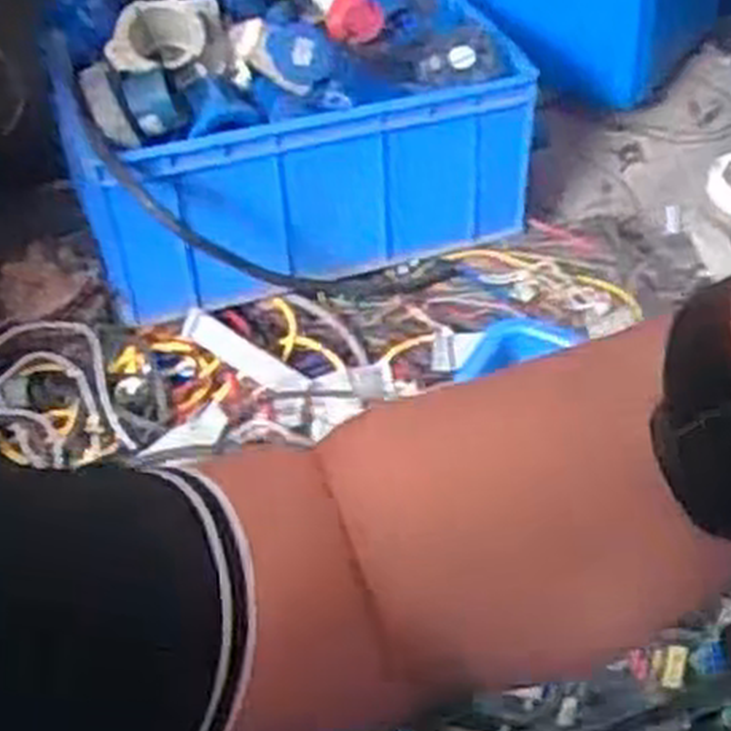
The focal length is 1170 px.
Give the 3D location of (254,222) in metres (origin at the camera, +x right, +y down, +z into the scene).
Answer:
(-0.119, -0.155, 1.288)

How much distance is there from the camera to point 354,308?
4.728 ft

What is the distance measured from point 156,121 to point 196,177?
0.243 ft

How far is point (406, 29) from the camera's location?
56.77 inches

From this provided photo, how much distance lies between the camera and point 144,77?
4.206 feet

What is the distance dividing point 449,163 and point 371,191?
0.10 m

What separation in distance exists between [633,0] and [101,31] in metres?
0.67

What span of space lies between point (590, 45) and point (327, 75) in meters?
0.48

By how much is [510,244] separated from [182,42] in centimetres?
45.2

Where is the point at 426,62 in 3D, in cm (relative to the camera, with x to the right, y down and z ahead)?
(7.4, -36.0, 140.4)

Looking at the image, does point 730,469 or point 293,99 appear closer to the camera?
point 730,469

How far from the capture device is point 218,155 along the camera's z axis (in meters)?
1.27

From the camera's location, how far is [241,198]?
4.227 ft

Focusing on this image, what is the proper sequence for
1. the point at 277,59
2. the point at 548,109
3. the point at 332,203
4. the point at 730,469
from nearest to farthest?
the point at 730,469 < the point at 277,59 < the point at 332,203 < the point at 548,109

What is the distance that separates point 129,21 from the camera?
133.2 cm

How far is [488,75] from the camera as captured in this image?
4.360 ft

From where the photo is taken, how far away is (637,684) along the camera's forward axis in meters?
0.94

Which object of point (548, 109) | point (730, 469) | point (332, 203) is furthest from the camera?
point (548, 109)

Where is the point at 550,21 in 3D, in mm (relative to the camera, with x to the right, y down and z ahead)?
(248, -461, 1563)

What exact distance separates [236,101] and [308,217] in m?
0.17

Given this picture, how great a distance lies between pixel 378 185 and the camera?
4.592ft

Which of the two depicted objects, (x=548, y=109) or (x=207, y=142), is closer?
(x=207, y=142)

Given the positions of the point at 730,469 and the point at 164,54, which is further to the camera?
the point at 164,54
